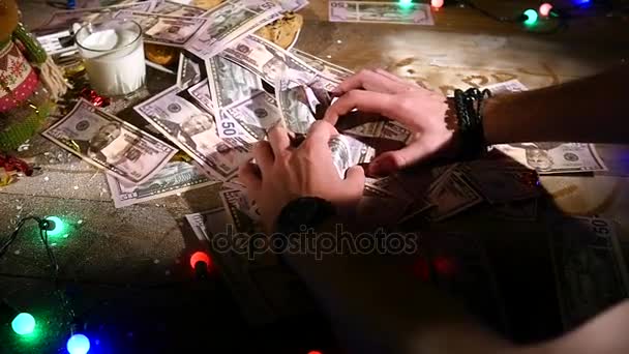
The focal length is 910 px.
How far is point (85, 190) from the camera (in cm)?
96.6
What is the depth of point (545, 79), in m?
1.13
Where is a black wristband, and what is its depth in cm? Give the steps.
Position in the image: (471, 121)
Edge pixels: (470, 89), (472, 157)
Apparent size = √((472 - 470)² + (157 - 89)²) = 68 px
True size ≈ 7.2 cm
Depth = focal length · true size / apparent size = 910 · 7.2 / 68 = 96.4 cm
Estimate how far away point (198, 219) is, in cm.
93.6
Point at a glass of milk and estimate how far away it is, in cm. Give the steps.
Position in the image: (113, 56)
Edge pixels: (100, 23), (125, 94)
Apparent size = √((125 - 100)² + (94 - 23)²) = 75 px
True size ≈ 8.8 cm
Depth = focal length · true size / apparent size = 910 · 8.8 / 75 = 106.8 cm
